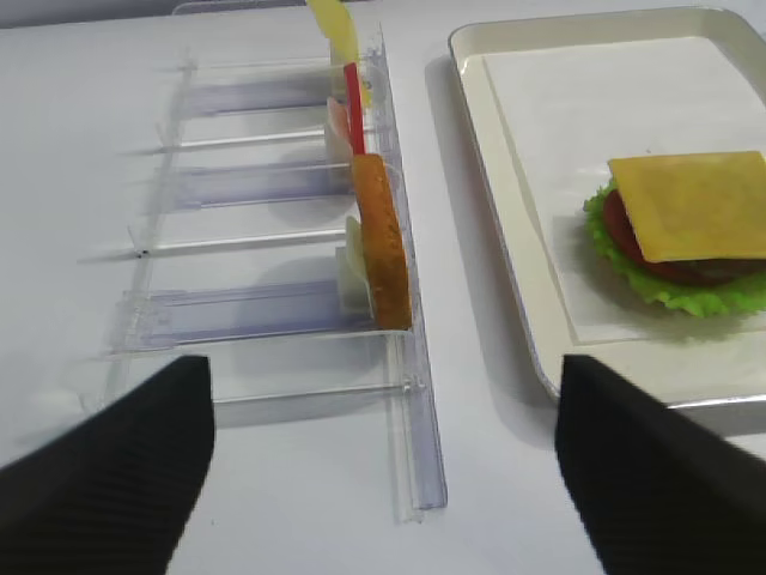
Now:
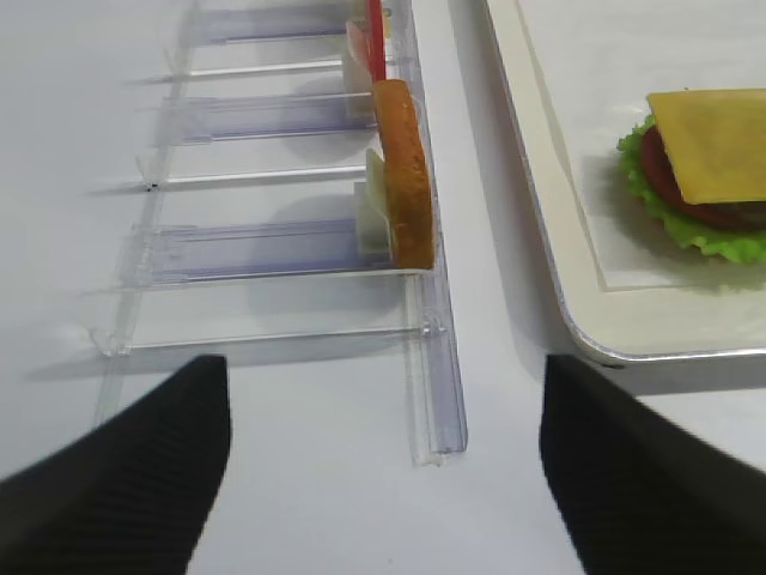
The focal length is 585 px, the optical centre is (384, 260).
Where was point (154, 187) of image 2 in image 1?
[145, 253]
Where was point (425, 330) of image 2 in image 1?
[406, 387]
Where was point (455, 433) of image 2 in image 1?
[436, 489]
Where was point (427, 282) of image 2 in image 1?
[407, 340]
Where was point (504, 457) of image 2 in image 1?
[484, 512]
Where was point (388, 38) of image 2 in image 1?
[368, 109]
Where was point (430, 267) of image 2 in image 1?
[408, 328]
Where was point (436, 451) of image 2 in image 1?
[417, 507]
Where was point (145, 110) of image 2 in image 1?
[137, 180]
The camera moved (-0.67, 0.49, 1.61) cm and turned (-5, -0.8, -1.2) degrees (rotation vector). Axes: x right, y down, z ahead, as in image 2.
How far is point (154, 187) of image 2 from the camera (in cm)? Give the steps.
In image 1: (145, 253)
Lens distortion: small
Corrected for the turn = (145, 253) rotated by (5, 0.8, 1.2) degrees = (154, 197)
Disparity in y = 197 − 187 = 10 px
Pixels from centre = 197 − 260 = -63 px
Depth = (focal length × move down − pixels from centre × move ahead) / disparity = (585 × 0.49 − (-63) × 1.61) / 10 = (286.65 − (-101.43)) / 10 = 388.08 / 10 = 38.8 cm
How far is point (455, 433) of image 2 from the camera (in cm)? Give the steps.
In image 1: (436, 489)
Lens distortion: small
Corrected for the turn = (436, 489) rotated by (5, 0.8, 1.2) degrees = (438, 433)
Disparity in x = 438 − 455 = -17 px
Pixels from centre = 438 − 384 = 54 px
Depth = (focal length × move right − pixels from centre × move ahead) / disparity = (585 × (-0.67) − 54 × 1.61) / (-17) = (-391.95 − 86.94) / (-17) = -478.89 / (-17) = 28.2 cm
